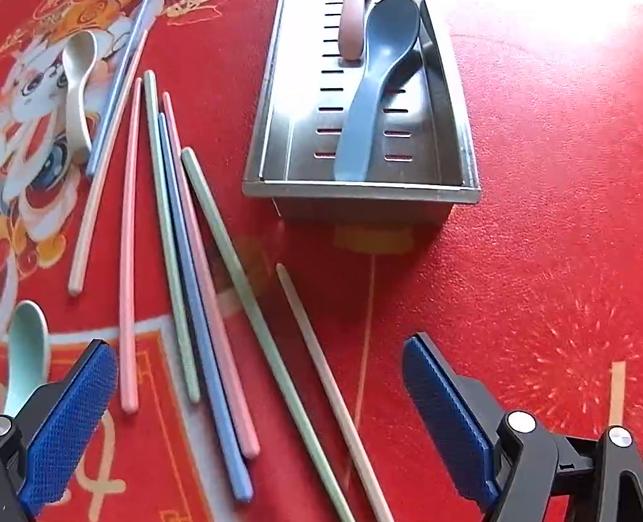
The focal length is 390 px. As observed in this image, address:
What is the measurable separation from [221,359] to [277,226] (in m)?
0.071

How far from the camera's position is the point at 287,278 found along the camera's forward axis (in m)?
0.182

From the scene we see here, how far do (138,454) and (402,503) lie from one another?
127 mm

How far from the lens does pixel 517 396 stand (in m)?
0.157

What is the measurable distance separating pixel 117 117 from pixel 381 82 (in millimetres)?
177

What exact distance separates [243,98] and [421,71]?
114 millimetres

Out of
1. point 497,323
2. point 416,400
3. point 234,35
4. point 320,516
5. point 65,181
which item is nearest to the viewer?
point 416,400

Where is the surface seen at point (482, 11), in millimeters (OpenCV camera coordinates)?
(132, -185, 238)

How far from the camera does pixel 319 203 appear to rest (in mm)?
170

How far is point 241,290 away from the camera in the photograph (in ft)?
0.594

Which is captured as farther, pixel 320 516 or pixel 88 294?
pixel 88 294

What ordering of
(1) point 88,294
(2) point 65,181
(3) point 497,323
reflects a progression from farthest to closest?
(2) point 65,181
(1) point 88,294
(3) point 497,323

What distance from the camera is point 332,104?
0.217 metres

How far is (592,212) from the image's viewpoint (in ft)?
0.592

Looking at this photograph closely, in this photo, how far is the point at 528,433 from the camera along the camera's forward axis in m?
0.072

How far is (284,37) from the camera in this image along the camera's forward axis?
0.626ft

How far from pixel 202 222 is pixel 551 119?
0.218 m

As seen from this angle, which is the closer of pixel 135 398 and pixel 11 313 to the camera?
pixel 135 398

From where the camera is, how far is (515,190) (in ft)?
0.622

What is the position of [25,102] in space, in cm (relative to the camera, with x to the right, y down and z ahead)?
(-26.7, -14.7, 26.3)

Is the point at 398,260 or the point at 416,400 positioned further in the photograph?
the point at 398,260

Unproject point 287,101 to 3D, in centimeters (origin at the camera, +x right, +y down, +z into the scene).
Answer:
(-1.7, -8.7, 20.3)

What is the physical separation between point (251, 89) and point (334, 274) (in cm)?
13.2
